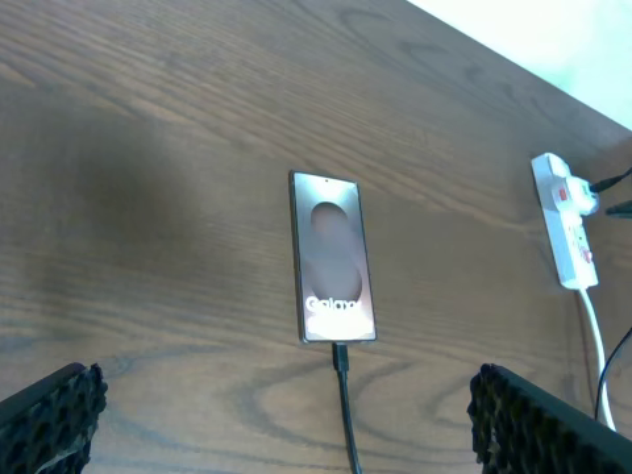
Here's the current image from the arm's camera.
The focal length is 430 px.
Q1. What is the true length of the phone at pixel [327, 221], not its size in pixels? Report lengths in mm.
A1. 159 mm.

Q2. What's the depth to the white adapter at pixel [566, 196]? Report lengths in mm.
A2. 587 mm.

